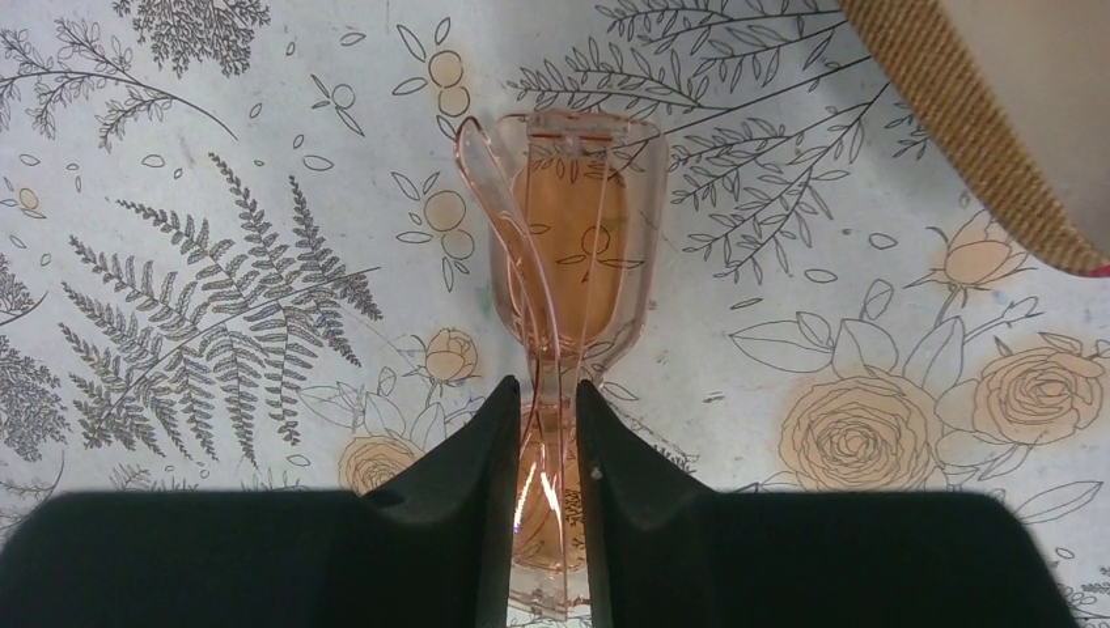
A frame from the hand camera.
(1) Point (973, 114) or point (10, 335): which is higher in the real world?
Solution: point (973, 114)
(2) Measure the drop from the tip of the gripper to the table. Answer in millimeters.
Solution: 16
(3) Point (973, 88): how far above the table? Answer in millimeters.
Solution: 49
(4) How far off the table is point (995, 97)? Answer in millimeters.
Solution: 50
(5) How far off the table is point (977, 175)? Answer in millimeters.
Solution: 45
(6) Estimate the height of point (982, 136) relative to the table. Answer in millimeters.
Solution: 48
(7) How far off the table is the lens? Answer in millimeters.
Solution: 147
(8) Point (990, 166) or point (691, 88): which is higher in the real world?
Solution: point (990, 166)
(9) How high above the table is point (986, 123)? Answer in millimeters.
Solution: 49
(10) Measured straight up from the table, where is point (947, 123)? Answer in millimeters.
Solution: 46
